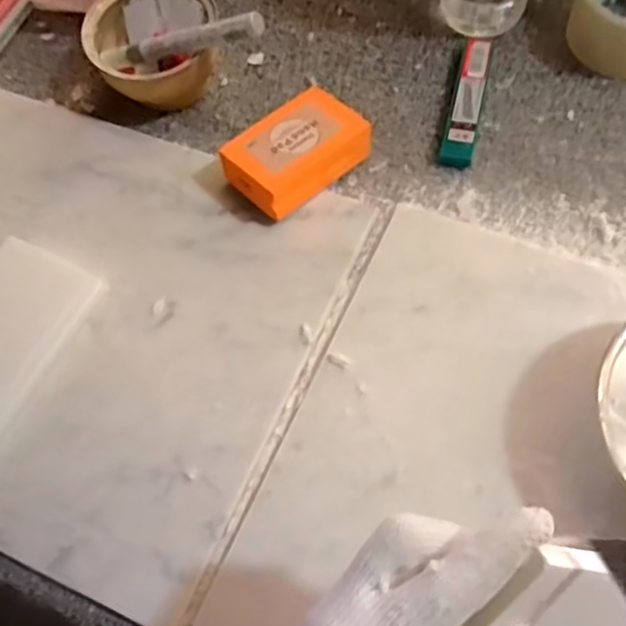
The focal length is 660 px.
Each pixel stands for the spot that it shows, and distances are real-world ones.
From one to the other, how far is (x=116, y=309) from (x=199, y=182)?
113 millimetres

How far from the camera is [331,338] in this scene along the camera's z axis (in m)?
0.433

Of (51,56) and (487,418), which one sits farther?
(51,56)

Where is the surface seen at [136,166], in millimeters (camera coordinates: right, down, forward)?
(-129, -107, 501)

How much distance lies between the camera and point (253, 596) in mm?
361

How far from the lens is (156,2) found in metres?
0.527

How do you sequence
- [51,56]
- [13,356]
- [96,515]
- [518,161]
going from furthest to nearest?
[51,56]
[518,161]
[13,356]
[96,515]

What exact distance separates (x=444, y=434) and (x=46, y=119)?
38.0 cm

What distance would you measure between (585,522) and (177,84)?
0.402 metres

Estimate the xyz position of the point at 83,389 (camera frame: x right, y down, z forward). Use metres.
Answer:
(-0.147, 0.050, 0.427)

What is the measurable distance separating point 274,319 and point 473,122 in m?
0.209

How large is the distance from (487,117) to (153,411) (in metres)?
0.323

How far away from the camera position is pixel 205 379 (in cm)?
42.4

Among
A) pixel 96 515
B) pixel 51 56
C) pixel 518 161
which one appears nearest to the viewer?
pixel 96 515

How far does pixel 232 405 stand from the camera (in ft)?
1.361

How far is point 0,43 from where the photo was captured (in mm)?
582

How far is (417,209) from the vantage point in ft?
1.544

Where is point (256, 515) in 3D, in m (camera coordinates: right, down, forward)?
(-0.033, 0.119, 0.383)

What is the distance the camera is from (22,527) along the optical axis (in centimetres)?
39.4

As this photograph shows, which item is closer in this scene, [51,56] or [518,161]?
[518,161]

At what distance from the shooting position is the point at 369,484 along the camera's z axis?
0.381 metres

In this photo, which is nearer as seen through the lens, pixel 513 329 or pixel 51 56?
pixel 513 329

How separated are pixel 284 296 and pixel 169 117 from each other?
194mm
